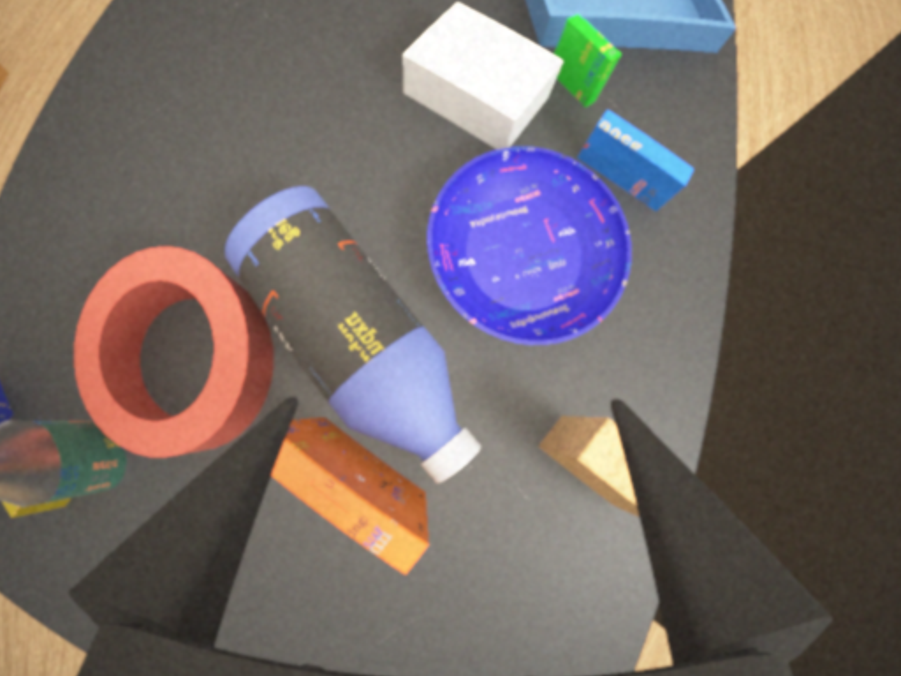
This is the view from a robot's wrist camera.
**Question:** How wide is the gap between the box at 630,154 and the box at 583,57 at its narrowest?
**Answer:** 3.0cm

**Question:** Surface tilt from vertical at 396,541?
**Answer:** 90°

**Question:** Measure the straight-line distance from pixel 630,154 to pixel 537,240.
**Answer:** 8.0cm

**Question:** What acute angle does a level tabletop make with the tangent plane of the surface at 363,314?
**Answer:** 20°

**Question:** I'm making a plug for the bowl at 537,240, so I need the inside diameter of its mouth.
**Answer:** 11.4cm

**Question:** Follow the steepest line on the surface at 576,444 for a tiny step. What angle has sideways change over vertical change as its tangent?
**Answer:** 1°

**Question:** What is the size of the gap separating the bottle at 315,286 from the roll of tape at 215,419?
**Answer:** 0.4cm

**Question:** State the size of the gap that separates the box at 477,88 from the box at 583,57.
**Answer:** 1.8cm

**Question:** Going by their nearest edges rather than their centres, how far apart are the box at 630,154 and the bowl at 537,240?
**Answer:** 2.2cm

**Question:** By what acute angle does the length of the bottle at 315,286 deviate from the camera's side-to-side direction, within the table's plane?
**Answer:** 50°

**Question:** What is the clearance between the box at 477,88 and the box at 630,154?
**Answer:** 4.1cm

